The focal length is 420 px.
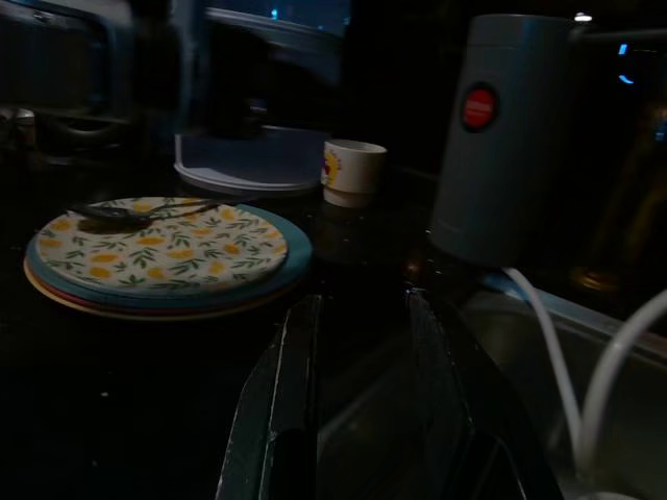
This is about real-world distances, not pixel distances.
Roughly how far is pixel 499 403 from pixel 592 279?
442mm

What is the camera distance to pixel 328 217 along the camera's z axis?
51.3cm

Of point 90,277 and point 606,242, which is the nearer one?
point 90,277

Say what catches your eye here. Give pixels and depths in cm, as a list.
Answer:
- grey canister (505,134): 39.3 cm

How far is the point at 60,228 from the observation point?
0.32 metres

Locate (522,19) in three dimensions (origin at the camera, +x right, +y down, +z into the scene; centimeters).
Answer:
(16.2, -18.7, 34.8)

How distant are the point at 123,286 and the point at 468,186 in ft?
1.09

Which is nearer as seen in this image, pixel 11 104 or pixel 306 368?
pixel 306 368

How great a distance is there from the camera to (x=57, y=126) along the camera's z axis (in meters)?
0.57

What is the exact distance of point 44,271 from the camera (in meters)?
0.26

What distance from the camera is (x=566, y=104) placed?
37.3cm

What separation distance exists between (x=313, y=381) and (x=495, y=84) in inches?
14.93

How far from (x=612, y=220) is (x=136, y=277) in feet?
1.43

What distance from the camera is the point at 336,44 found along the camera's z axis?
54.0 cm

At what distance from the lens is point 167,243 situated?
1.072 feet

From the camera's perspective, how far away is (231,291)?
0.900 ft

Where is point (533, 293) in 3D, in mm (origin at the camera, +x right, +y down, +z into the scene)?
(200, 52, 408)

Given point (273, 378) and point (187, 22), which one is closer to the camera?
point (273, 378)
